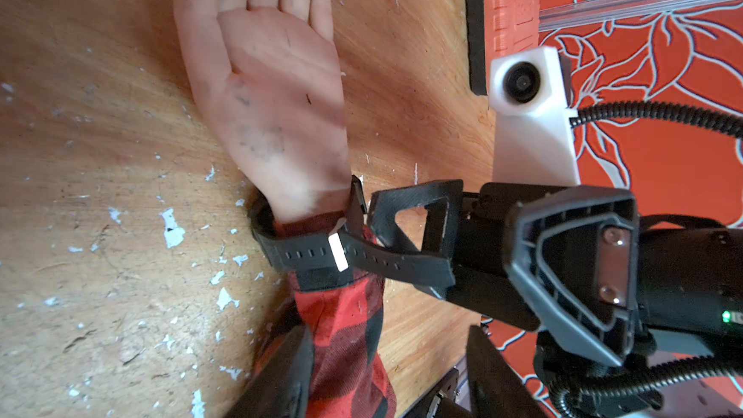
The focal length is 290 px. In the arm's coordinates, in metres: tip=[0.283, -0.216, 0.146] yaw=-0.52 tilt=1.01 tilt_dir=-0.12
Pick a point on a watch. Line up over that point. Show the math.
Watch: pixel (309, 253)
Where the gripper would land: (205, 252)
Offset right in the image: about 0.028 m
Offset up in the image: about 0.003 m
Image right, in the arm's axes = (cos(yaw), sin(yaw)) = (cos(-0.52), sin(-0.52)) = (0.868, -0.497)
Image up, in the arm's axes = (-sin(yaw), cos(yaw)) = (0.497, 0.868)
Move = offset right * image right + offset up * image up = 0.028 * (0.868, -0.497) + 0.003 * (0.497, 0.868) = (0.026, -0.011) m
Target = tip + move = (0.283, -0.216) + (0.026, -0.011) = (0.309, -0.227) m
Length of the move = sqrt(0.026^2 + (-0.011)^2) = 0.028 m
Lined up already (within 0.02 m)? 0.028 >= 0.02, so no
